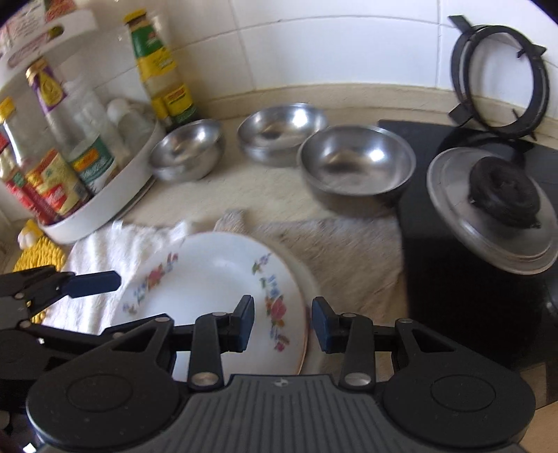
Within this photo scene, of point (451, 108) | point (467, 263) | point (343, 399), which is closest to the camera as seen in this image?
point (343, 399)

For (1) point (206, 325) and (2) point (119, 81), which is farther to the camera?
(2) point (119, 81)

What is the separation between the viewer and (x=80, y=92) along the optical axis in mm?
217

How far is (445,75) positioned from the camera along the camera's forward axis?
0.300 m

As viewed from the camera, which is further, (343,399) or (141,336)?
(141,336)

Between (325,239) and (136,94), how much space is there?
47.9 centimetres

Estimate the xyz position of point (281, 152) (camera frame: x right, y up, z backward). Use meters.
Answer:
(0.002, 0.094, -0.265)

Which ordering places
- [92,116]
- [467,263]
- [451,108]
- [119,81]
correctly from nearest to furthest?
[467,263]
[92,116]
[451,108]
[119,81]

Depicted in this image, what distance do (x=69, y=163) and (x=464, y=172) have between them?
1.624 feet

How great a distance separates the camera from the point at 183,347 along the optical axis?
84 mm

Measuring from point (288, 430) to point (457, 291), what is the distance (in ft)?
0.654

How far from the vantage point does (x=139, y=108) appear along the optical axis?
42.0 centimetres

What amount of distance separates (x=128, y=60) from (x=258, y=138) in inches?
13.48

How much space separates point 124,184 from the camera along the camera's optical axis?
30.5 cm

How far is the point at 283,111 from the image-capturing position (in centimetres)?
30.9

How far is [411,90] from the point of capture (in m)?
0.333

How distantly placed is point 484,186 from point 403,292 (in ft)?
0.485

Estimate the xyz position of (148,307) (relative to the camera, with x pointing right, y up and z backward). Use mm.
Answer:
(-108, -54, -188)

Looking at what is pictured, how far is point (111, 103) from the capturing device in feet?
1.276

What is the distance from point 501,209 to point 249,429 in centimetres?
27.9

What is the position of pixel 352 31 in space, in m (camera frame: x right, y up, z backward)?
(0.109, 0.315, -0.285)

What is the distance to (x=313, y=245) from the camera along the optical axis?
0.771ft
